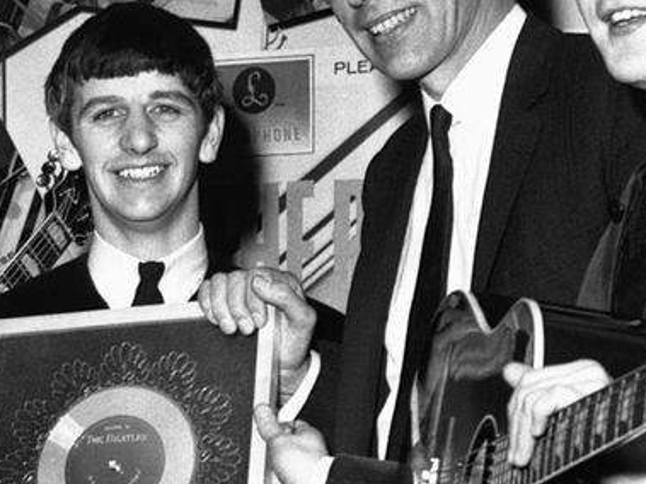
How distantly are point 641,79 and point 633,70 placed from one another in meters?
0.02

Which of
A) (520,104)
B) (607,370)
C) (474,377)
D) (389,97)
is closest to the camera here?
(607,370)

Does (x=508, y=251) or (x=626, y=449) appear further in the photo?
(x=508, y=251)

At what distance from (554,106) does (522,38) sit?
20 centimetres

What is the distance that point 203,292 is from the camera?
10.5 ft

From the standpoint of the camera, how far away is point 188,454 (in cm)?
313

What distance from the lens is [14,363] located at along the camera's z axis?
10.7 feet

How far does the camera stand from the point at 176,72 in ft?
11.6

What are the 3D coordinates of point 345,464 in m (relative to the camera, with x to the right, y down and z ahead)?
(0.03, 0.35, 3.01)

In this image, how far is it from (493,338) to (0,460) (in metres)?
1.06

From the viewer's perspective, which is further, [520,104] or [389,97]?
[389,97]

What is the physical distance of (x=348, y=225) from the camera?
4.60 m

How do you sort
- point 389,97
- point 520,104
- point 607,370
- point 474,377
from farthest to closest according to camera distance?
point 389,97 > point 520,104 > point 474,377 > point 607,370

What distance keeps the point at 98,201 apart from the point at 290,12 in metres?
1.32

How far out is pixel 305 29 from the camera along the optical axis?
4.66 metres

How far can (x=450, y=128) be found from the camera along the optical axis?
10.6ft

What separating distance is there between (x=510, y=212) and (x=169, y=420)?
25.8 inches

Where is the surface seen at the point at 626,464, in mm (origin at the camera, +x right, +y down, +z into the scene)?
(348, 259, 2278)

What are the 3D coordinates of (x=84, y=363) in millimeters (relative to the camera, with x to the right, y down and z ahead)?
(-404, 207, 3235)

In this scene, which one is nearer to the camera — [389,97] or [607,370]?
[607,370]

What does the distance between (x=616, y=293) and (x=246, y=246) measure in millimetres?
2117

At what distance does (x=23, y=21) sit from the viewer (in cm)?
477

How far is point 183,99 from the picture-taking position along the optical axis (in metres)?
3.53
